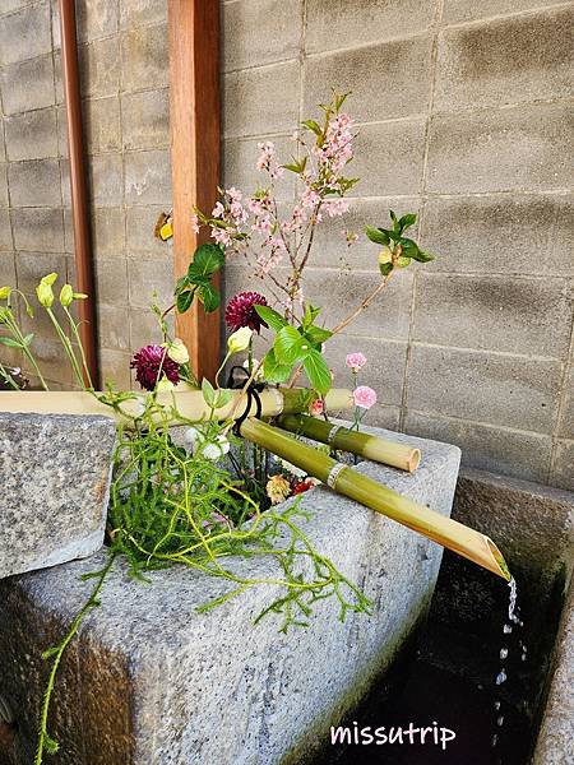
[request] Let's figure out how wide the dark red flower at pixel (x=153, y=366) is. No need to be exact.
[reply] 7 cm.
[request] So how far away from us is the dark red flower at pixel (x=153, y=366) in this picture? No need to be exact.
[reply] 100 cm.
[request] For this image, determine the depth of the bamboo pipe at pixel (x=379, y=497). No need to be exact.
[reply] 93 cm.
